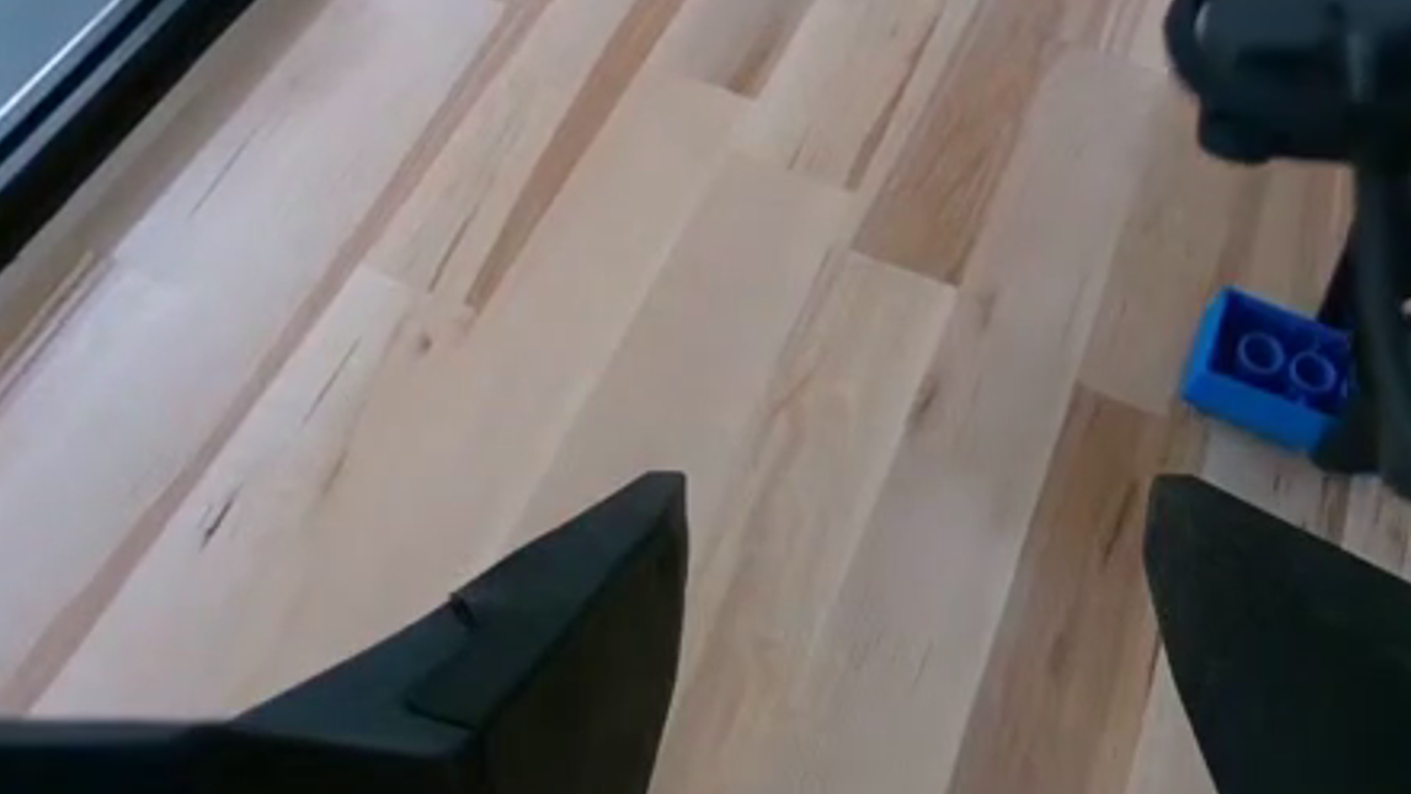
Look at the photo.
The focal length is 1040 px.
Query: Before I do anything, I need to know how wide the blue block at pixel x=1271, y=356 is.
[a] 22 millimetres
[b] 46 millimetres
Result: b
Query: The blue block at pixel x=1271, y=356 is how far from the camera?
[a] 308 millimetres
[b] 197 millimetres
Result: a
